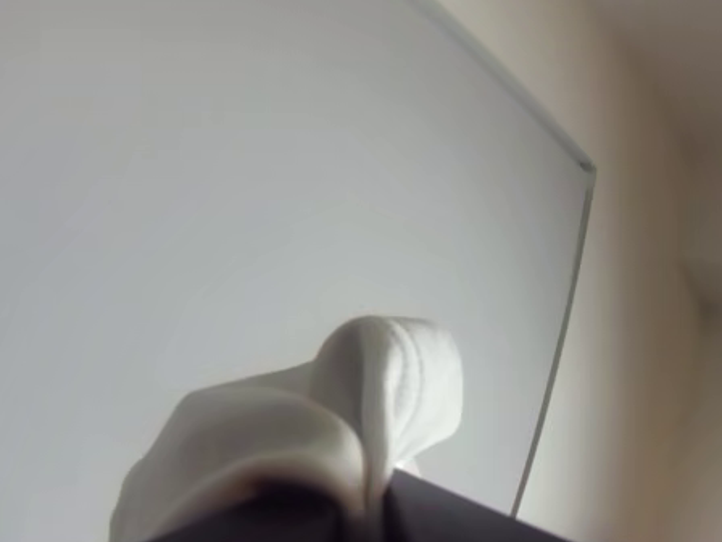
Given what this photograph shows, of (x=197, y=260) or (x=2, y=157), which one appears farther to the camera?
(x=197, y=260)

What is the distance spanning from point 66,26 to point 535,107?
0.845m

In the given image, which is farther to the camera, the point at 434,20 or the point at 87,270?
the point at 434,20

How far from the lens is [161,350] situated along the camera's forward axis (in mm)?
561

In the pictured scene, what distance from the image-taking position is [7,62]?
450 mm

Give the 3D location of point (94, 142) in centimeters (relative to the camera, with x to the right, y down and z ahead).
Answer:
(-27.2, -13.8, 51.6)

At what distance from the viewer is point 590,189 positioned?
3.833 ft

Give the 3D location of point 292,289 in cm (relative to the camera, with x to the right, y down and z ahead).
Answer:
(-8.3, 2.2, 67.2)

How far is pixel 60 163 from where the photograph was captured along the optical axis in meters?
0.492

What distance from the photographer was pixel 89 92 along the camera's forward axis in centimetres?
51.1

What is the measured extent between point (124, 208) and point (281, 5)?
13.22 inches

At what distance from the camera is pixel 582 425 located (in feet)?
3.794

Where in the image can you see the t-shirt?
(269, 433)

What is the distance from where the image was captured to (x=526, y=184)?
0.999m

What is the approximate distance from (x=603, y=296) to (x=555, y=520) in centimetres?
52.6

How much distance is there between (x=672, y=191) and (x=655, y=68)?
0.392 meters

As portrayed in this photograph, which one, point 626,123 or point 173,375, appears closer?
point 173,375

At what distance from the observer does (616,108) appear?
1270 millimetres
